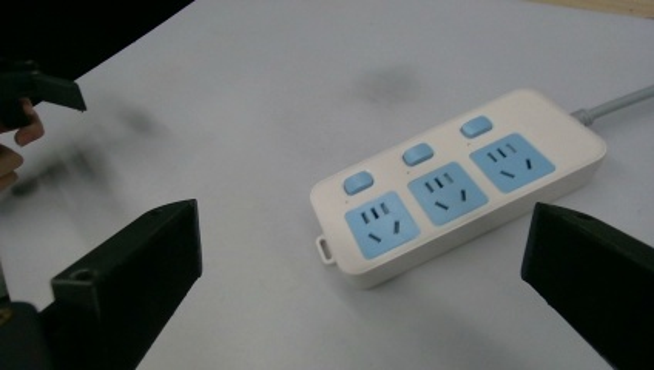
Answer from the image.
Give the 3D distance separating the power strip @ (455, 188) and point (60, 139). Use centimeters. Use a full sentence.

The estimated distance from point (60, 139) to the power strip @ (455, 188) is 45.0 cm.

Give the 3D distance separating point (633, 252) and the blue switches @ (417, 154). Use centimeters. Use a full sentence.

The estimated distance from the blue switches @ (417, 154) to point (633, 252) is 14.9 cm.

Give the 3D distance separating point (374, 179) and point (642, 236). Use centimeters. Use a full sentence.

The estimated distance from point (642, 236) to point (374, 179) is 14.6 cm.

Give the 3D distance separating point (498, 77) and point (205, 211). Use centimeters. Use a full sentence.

The estimated distance from point (205, 211) to point (498, 77) is 26.1 cm.

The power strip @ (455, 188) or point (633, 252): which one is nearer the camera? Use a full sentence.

In the comparison between the power strip @ (455, 188) and point (633, 252), the closer to the camera is point (633, 252).

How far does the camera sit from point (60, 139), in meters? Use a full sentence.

The z-distance from the camera to point (60, 139) is 0.401 m.

